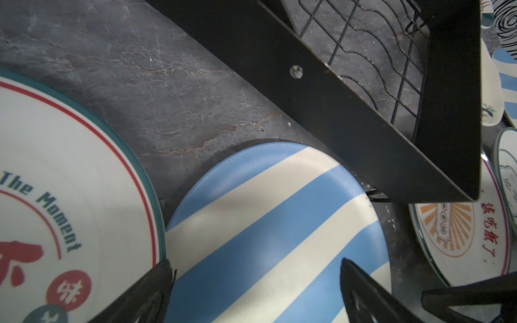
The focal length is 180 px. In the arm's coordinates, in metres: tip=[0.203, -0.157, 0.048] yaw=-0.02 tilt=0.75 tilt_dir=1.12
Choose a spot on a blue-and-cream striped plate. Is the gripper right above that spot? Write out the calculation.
Blue-and-cream striped plate: pixel (274, 223)
Spot straight below the gripper: (233, 249)
Gap right in the picture ≈ 0.035 m
Gap up in the picture ≈ 0.016 m
Picture right, in the arm's axes = (cos(yaw), sin(yaw)) = (cos(-0.02), sin(-0.02)) = (1.000, -0.020)
Picture up, in the arm's axes = (-sin(yaw), cos(yaw)) = (0.020, 1.000)
Move = gap right * picture right + gap up * picture up = 0.035 * (1.000, -0.020) + 0.016 * (0.020, 1.000) = (0.035, 0.015) m
Target = tip + move = (0.203, -0.157) + (0.035, 0.015) = (0.238, -0.142) m
Length of the move = sqrt(0.035^2 + 0.015^2) = 0.038 m
Lined up (within 0.02 m)? 0.038 >= 0.02, so no
